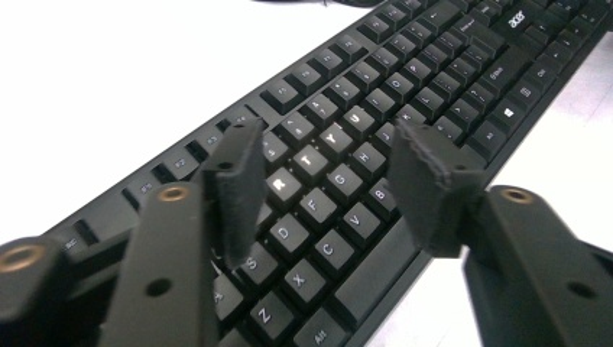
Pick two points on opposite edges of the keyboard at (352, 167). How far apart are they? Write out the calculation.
Actual span: about 13.2 cm
Edge pixels: (286, 69), (421, 271)
Span in the image = sqrt((421 - 286)^2 + (271 - 69)^2) = 243 px
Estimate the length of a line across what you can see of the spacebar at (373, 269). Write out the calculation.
Actual span: about 1.6 cm
Edge pixels: (363, 260), (391, 285)
Span in the image = sqrt((391 - 363)^2 + (285 - 260)^2) = 38 px
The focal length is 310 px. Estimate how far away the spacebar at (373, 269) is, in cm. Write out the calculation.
Depth = focal length * actual span / span in the image = 310 * 1.6 / 38 = 13.1 cm
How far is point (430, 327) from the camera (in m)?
0.144
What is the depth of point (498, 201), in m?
0.074
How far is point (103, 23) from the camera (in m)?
0.223
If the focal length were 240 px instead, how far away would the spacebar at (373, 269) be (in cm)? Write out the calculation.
Depth = focal length * actual span / span in the image = 240 * 1.6 / 38 = 10.1 cm
